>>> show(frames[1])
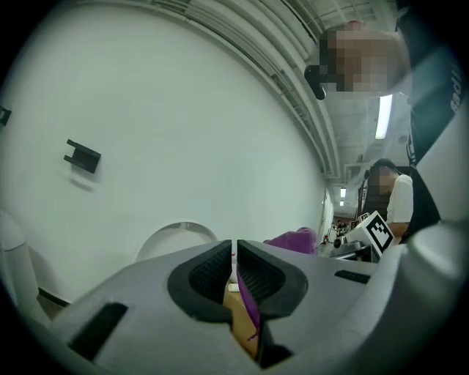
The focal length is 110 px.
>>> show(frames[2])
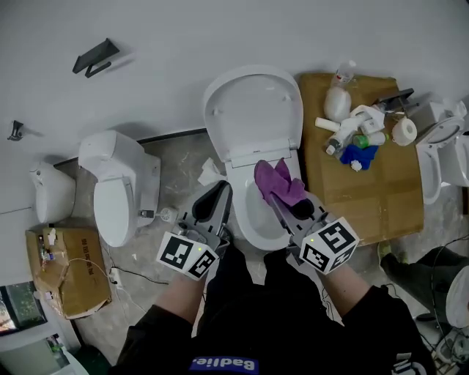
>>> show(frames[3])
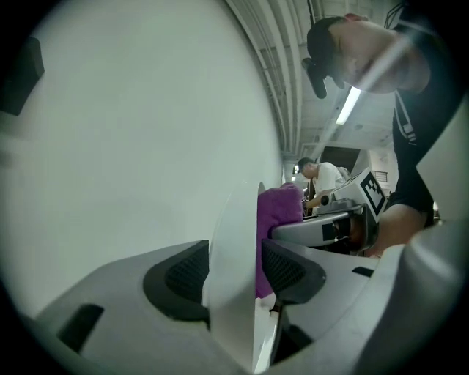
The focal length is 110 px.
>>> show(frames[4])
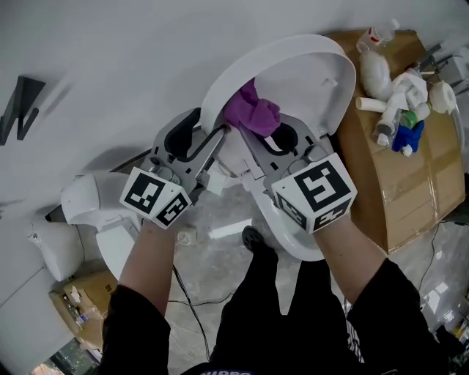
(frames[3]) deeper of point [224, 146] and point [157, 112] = point [224, 146]
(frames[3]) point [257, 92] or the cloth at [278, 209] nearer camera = cloth at [278, 209]
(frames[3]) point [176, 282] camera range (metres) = 0.050
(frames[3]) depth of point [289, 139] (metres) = 2.588
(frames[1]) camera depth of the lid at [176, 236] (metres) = 0.340
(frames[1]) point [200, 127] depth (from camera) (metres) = 0.606
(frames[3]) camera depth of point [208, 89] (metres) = 0.357
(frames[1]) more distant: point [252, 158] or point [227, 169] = point [252, 158]
